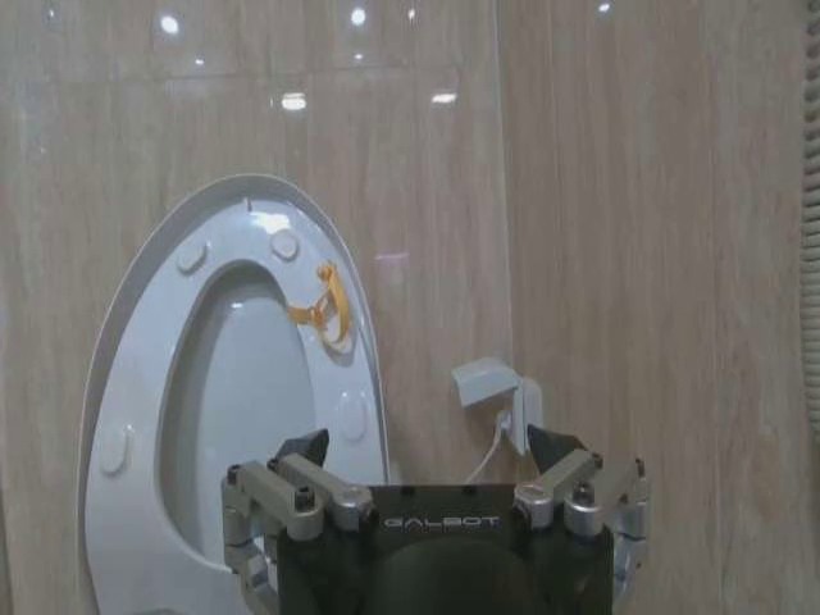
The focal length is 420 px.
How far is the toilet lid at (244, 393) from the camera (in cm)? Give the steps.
Physical size ≈ 36.6 cm
Edges: (86, 396), (381, 392)
Size in pixels = √((381 − 86)² + (396 − 392)²) = 295 px
Distance = focal length × physical size ÷ size in pixels = 420 × 36.6 ÷ 295 = 52.1 cm
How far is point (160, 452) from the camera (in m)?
0.52
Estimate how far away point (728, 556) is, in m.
0.36
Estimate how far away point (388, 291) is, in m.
0.87
